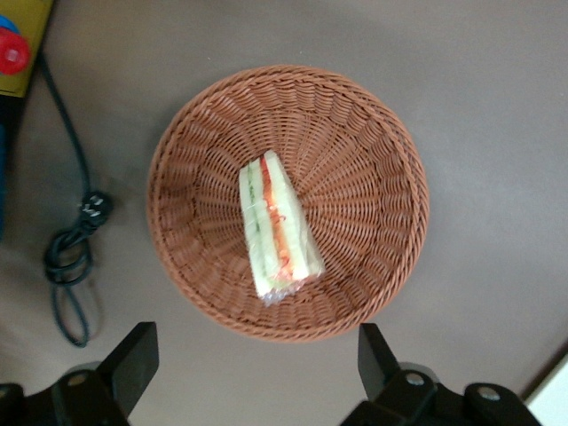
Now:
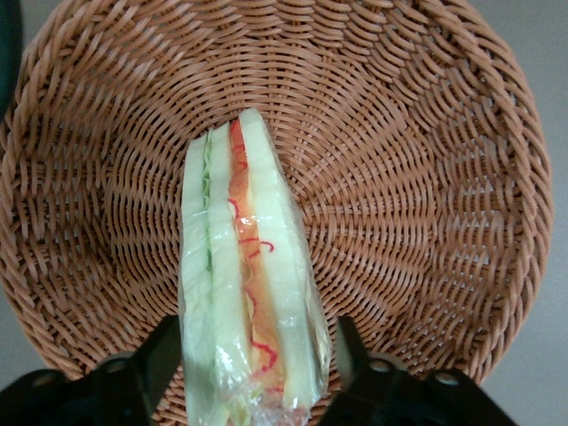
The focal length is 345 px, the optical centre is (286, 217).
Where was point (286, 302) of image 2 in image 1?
[291, 239]
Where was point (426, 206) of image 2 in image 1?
[372, 190]
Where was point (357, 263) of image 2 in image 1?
[336, 225]
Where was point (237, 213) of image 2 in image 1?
[268, 204]
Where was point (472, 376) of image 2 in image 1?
[397, 278]
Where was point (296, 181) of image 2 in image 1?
[298, 184]
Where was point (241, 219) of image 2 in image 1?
[270, 207]
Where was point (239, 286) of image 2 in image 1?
[272, 236]
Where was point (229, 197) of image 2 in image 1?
[263, 197]
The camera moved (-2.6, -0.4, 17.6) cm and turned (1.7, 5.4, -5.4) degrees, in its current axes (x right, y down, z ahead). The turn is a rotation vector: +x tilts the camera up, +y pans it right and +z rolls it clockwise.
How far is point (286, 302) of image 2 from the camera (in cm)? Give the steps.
Match in image 1: (291, 239)
Lens distortion: small
With the camera's turn undone = (291, 239) rotated by (-1.7, -5.4, 5.4) degrees = (256, 248)
Shift in y = 248 - 302 = -54 px
Pixels from centre = 248 - 217 = 31 px
Depth = (focal length * move down - pixels from centre * move ahead) / shift = (345 * (-0.4) - 31 * 17.6) / (-54) = (-138 - 545.6) / (-54) = -683.6 / (-54) = 12.7 cm
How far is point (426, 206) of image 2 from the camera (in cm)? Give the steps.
Match in image 1: (372, 190)
Lens distortion: small
With the camera's turn undone = (372, 190) rotated by (-1.7, -5.4, 5.4) degrees = (340, 207)
Shift in x = 340 - 426 = -86 px
Pixels from centre = 340 - 286 = 54 px
Depth = (focal length * move right - pixels from centre * move ahead) / shift = (345 * (-2.6) - 54 * 17.6) / (-86) = (-897 - 950.4) / (-86) = -1847.4 / (-86) = 21.5 cm
